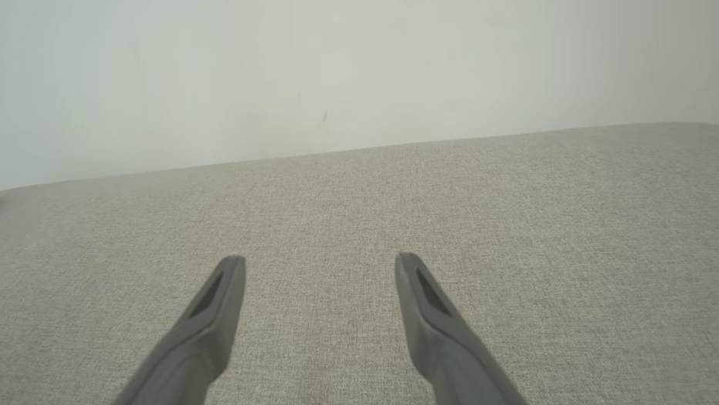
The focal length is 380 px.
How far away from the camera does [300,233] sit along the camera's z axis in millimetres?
281

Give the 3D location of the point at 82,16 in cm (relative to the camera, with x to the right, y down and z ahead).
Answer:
(-40.7, -27.4, 55.9)

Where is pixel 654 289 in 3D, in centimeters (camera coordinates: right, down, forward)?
(15.6, 4.6, 20.1)

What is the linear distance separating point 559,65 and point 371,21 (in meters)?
0.26

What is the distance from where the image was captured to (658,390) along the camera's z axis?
0.506 feet

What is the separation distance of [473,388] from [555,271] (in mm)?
176

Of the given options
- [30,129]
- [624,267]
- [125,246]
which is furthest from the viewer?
[30,129]

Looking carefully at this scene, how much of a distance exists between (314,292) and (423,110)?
0.42m

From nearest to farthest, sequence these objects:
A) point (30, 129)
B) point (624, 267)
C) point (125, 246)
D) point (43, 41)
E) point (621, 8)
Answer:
point (624, 267) < point (125, 246) < point (621, 8) < point (43, 41) < point (30, 129)

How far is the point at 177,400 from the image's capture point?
6.2cm

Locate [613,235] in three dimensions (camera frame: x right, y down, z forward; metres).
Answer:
(0.158, 0.021, 0.242)

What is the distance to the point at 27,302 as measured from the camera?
0.25 meters

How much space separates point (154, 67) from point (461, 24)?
1.473 ft

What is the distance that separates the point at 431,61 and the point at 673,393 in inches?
19.08

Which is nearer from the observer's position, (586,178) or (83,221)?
(586,178)

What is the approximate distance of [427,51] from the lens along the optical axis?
0.55 metres

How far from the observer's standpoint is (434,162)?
1.213ft

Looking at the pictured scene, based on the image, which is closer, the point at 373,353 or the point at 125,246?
the point at 373,353

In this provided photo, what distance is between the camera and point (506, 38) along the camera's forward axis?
1.749ft

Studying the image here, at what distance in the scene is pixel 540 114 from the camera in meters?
0.57

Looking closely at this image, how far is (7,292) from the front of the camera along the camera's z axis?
0.26 meters

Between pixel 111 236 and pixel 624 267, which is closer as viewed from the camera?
pixel 624 267

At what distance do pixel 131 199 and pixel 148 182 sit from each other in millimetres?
53
